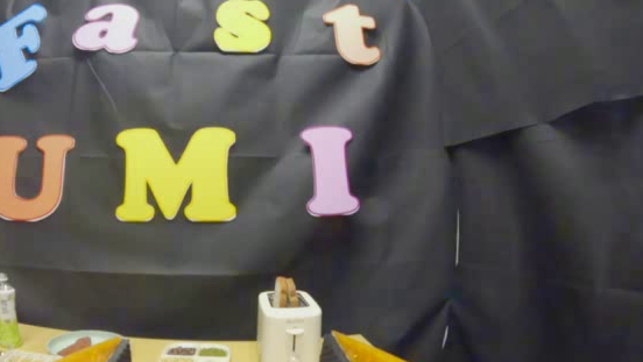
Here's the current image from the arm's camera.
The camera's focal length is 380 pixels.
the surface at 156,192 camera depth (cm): 96.1
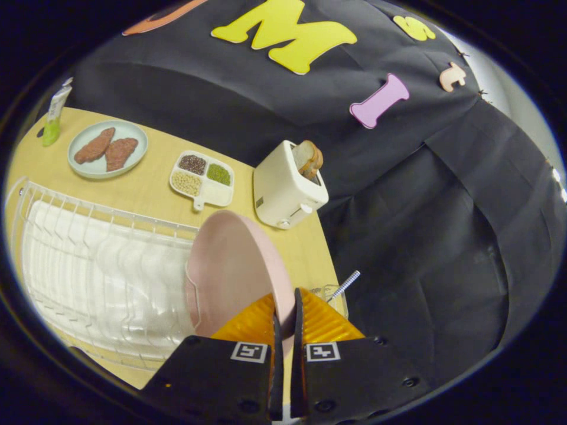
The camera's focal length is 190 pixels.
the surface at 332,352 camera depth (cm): 5.8
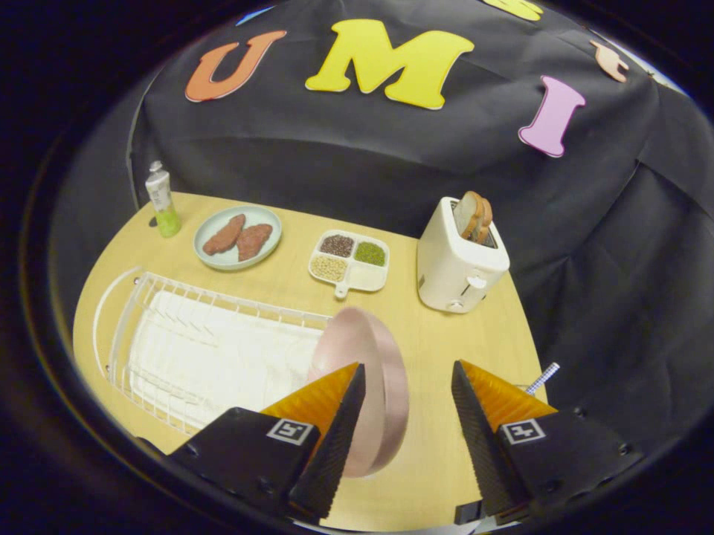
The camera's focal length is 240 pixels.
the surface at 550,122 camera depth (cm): 33.8
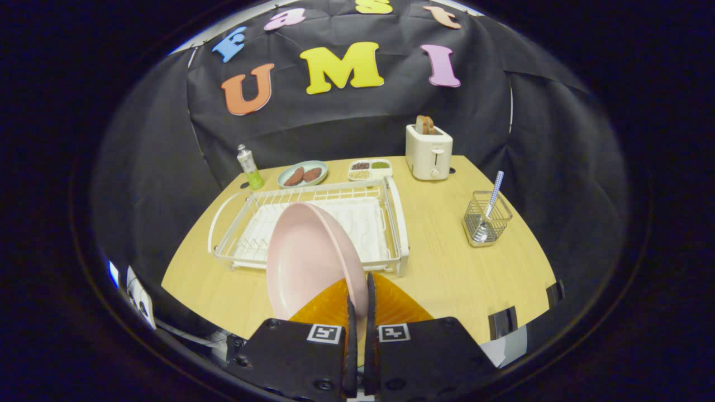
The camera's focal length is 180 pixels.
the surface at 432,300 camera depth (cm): 24.7
